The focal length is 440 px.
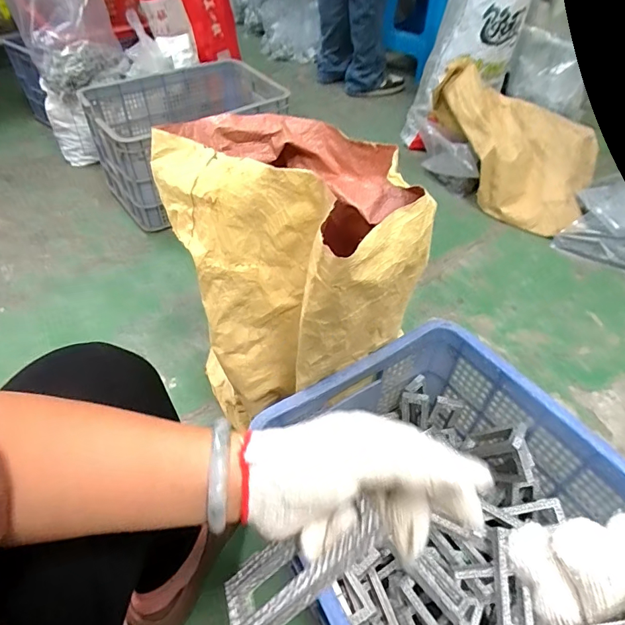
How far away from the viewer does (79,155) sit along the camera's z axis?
1552mm

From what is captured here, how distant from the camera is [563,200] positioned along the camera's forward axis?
125.0 cm

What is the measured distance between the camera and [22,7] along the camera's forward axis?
1336 mm

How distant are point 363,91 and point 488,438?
1.885 metres

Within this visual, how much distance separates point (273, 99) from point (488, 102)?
64.6 centimetres

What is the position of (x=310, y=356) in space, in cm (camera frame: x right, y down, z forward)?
(-0.2, 5.1, 51.1)

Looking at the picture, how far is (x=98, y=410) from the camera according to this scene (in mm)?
283

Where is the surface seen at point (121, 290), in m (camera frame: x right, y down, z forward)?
(-0.486, -0.055, 1.113)

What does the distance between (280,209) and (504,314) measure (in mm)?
759

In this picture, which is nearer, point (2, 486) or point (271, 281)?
point (2, 486)

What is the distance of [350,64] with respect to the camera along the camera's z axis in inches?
77.21

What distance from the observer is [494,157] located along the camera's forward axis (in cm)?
123.2

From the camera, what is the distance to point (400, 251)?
42.2 cm

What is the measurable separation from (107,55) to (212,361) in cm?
117.5

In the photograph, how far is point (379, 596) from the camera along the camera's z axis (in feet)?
1.735

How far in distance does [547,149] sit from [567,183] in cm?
11.5

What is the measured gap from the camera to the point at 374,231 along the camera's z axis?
393mm

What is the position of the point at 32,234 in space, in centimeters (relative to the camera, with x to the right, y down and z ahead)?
(-83.1, -23.2, 129.7)

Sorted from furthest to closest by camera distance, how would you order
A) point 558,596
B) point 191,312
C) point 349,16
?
point 349,16 → point 191,312 → point 558,596

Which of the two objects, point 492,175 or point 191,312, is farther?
point 492,175

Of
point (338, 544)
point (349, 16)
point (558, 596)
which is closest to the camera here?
point (558, 596)

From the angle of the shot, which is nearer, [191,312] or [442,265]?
[191,312]

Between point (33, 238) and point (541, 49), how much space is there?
2.049m
